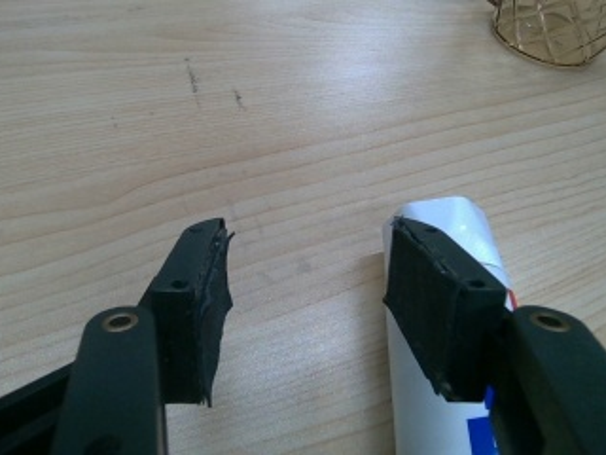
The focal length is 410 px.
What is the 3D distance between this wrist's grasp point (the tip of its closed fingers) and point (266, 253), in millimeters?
55

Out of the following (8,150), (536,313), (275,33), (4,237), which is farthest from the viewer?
(275,33)

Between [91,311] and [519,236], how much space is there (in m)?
0.18

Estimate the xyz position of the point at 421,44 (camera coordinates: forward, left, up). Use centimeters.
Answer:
(26.2, -7.3, 11.4)

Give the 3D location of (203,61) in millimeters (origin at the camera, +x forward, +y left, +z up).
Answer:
(225, 56, 93)

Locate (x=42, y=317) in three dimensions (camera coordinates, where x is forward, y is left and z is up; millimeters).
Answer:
(139, 93, -32)

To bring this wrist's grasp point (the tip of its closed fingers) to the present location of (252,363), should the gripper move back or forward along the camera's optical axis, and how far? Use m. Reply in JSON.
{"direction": "forward", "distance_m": 0.029}

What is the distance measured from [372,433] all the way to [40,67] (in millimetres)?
233

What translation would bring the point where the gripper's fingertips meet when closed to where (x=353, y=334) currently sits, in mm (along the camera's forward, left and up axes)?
(40, -19, -32)

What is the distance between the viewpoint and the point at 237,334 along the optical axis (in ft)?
0.48

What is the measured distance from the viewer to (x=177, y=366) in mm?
75

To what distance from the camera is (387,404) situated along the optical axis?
142mm

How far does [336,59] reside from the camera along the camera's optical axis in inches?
9.51

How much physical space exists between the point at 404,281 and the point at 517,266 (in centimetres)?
10.9

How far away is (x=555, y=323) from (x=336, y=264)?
0.336ft

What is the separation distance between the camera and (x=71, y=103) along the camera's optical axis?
195mm

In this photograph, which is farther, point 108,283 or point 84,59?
point 84,59

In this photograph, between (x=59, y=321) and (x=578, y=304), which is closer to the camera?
(x=59, y=321)

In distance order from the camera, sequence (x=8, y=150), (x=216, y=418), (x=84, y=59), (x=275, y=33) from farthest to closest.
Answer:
(x=275, y=33)
(x=84, y=59)
(x=8, y=150)
(x=216, y=418)

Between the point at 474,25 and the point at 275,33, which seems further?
the point at 474,25

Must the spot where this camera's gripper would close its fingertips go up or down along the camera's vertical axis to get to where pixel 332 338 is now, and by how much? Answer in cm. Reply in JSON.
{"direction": "down", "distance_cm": 3.3}

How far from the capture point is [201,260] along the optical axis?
82 mm

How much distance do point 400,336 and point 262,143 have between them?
11.9cm

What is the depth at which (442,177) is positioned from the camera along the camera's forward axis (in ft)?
0.67

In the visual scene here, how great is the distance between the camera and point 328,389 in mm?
142

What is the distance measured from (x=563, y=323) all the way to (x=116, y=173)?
169 millimetres

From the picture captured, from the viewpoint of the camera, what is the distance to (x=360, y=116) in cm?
21.9
